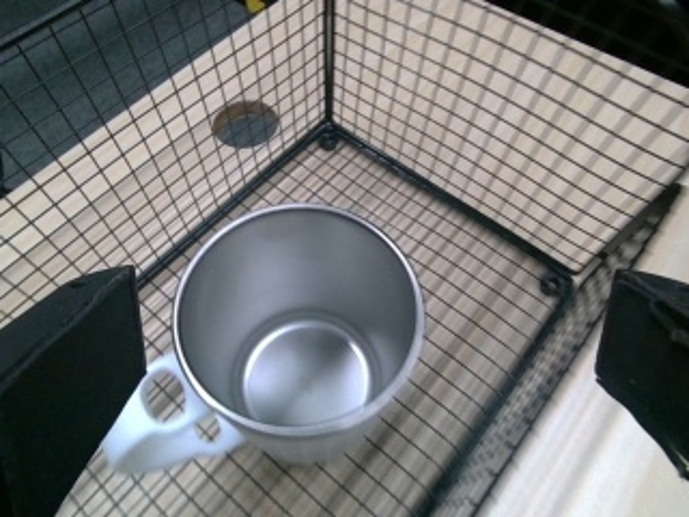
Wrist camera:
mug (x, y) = x=298, y=324
